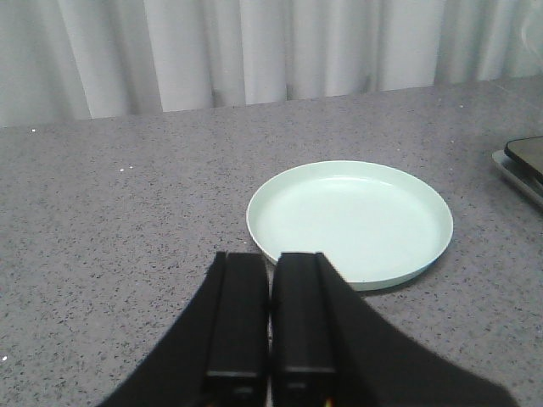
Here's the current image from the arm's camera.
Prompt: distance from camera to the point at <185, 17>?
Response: About 62.1 cm.

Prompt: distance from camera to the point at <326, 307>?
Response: About 9.0 cm.

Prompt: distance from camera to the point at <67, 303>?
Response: About 33.7 cm.

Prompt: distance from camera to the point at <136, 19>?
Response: About 63.8 cm.

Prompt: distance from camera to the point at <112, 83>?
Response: About 66.8 cm.

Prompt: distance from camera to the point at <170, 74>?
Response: About 65.9 cm.

